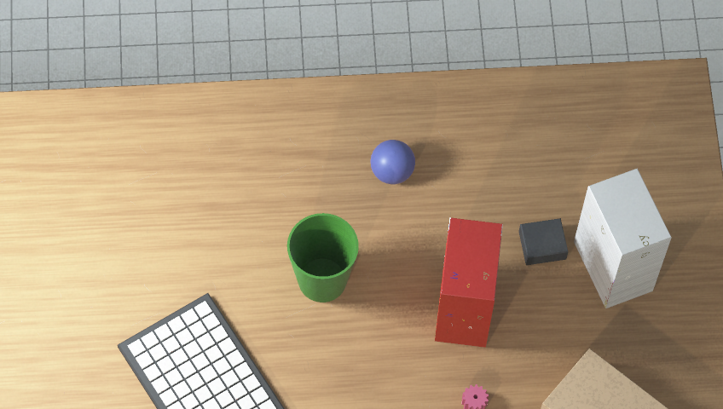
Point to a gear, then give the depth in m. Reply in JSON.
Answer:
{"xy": [475, 398], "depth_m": 2.895}

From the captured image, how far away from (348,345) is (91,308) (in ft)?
1.057

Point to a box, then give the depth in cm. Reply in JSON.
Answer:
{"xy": [621, 238], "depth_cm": 280.7}

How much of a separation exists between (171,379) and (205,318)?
0.089 meters

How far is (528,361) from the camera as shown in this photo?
292.2 centimetres

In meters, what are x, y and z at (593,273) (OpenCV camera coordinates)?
(0.289, 0.086, 2.949)

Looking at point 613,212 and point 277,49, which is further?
point 277,49

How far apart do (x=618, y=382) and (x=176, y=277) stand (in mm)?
563

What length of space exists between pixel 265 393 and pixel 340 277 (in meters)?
0.170

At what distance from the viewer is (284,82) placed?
3.075 meters

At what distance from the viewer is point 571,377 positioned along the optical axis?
2867 mm

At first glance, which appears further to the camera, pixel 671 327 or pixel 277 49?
pixel 277 49

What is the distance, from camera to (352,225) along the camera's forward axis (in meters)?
2.993

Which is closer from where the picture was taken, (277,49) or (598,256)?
(598,256)

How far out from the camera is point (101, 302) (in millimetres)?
2943

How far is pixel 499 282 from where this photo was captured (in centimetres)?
296.5

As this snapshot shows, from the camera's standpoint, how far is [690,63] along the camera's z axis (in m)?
3.098

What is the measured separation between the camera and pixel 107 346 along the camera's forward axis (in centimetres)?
292.0

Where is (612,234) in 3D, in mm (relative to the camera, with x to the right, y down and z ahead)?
(298, 36, 2809)
